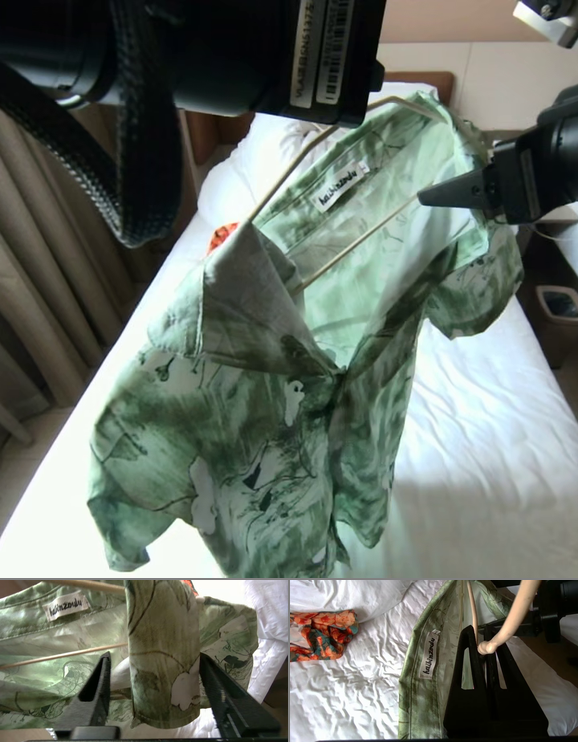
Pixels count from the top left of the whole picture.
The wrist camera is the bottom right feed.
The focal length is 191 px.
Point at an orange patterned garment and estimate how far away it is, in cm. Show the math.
Location: (315, 633)
Edges: (315, 612), (317, 659)
Size in pixels = √((317 - 315)² + (659 - 612)²) = 47 px
Physical size ≈ 22.4 cm
Distance = focal length × physical size / size in pixels = 191 × 22.4 / 47 = 91.0 cm
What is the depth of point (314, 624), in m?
0.862
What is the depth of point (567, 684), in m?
0.865
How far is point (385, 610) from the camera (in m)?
1.037
